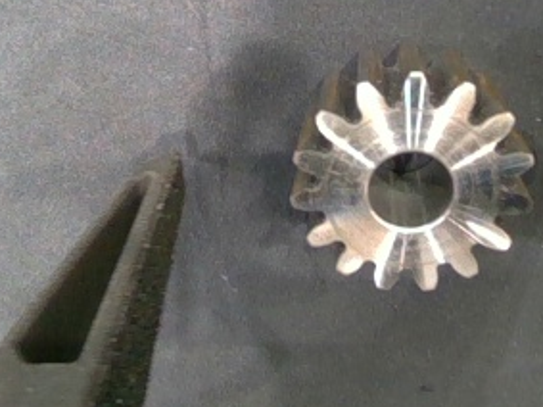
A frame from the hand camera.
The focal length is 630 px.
Tell me which of the spot at pixel x=233, y=225 and the gear at x=413, y=183 sits nearer to the lens.
the gear at x=413, y=183

What distance is there between the spot at pixel x=100, y=118 and the gear at x=413, y=183?
0.067 m

What's the z-distance of the spot at pixel x=12, y=52 from the camera?
0.130 m

Calculate the distance from the spot at pixel x=354, y=75 to the spot at pixel x=244, y=394.
0.092 m

What's the camera's distance to the spot at pixel x=20, y=198?
0.147 m

